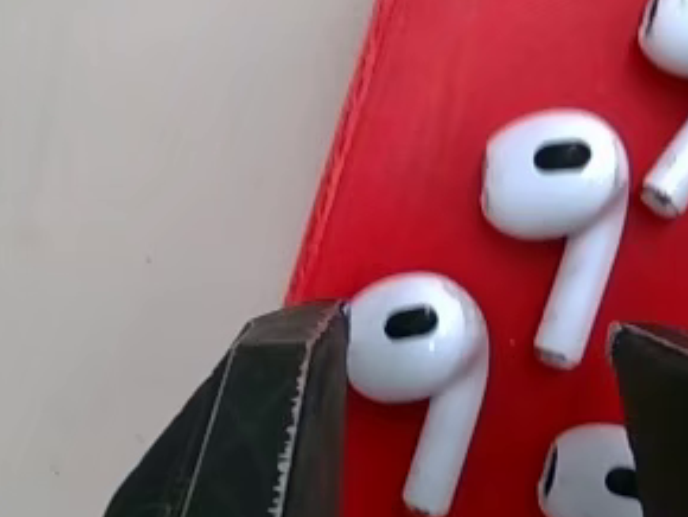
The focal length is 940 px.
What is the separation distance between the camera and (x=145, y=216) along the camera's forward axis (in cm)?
12.8

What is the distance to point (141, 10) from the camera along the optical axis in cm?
12.7

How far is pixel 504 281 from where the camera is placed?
12.6 centimetres

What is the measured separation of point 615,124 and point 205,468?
81 mm

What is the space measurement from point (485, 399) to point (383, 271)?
2.2 centimetres

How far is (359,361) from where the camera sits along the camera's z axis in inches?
4.68

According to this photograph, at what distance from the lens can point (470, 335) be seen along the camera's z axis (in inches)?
4.66

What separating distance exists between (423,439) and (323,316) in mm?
30

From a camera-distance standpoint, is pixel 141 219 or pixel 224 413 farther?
pixel 141 219

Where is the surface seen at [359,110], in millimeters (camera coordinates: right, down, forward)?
(2, -19, 121)

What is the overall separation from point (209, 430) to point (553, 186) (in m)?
0.06

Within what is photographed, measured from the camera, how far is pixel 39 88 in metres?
0.13

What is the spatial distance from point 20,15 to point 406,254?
0.197ft

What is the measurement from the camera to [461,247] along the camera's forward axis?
0.13 m

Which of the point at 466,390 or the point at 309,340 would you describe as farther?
the point at 466,390

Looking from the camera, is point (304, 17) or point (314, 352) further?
point (304, 17)

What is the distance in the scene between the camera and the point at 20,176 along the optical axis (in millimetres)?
128

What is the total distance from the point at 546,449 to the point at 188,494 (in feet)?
0.23

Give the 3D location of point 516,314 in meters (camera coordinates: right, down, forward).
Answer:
(0.024, 0.008, 0.126)

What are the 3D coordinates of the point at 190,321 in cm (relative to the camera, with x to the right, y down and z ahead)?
(-2.1, 0.9, 13.0)

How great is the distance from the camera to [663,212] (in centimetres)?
12.4
